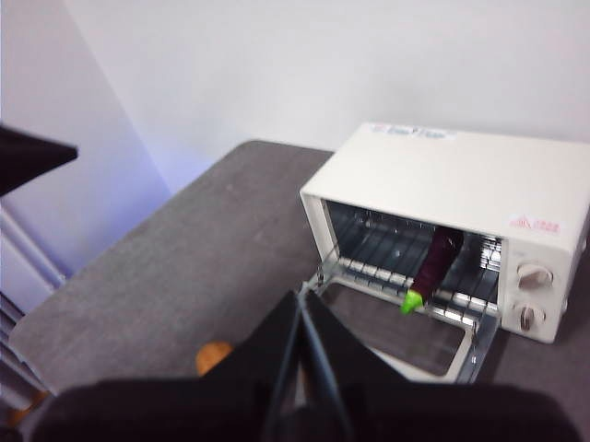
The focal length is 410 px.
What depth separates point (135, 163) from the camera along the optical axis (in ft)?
5.371

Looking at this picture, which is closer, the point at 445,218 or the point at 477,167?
the point at 445,218

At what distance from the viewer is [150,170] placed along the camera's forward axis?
5.585 feet

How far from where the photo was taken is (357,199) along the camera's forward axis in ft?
1.892

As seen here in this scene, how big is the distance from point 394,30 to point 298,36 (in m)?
0.229

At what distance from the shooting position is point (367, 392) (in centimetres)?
5.9

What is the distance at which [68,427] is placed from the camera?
52 mm

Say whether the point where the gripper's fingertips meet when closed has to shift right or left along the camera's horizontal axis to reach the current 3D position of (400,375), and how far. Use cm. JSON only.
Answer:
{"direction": "right", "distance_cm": 1.9}

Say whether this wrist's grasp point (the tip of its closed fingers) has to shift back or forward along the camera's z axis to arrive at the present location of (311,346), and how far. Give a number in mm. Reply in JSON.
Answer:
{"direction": "back", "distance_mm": 25}

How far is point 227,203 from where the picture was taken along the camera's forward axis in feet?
3.311

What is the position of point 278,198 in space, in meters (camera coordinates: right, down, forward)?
(-0.055, -0.050, 0.972)

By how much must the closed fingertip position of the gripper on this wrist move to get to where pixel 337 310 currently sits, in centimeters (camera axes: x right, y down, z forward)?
(5.8, 12.2, 56.7)

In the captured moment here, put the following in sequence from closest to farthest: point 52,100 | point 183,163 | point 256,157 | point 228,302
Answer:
point 228,302
point 256,157
point 52,100
point 183,163

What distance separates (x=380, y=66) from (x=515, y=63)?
0.255 meters

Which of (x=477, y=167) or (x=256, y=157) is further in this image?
(x=256, y=157)

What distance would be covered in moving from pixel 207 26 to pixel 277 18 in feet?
0.743

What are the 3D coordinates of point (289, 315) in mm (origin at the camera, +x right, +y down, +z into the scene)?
(-3, 25, 109)

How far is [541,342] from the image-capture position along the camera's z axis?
57.4 centimetres

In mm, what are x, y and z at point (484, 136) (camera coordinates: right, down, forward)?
(268, -122, 614)

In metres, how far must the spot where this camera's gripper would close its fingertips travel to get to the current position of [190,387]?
0.069

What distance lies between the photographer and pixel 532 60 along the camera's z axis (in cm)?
68.4

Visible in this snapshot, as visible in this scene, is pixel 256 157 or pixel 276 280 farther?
pixel 256 157

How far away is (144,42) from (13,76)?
1.346 ft

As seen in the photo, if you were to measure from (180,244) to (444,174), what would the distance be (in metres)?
0.597

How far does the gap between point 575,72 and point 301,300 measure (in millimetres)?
733

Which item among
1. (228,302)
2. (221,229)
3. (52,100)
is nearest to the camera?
(228,302)

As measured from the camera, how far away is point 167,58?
4.007 feet
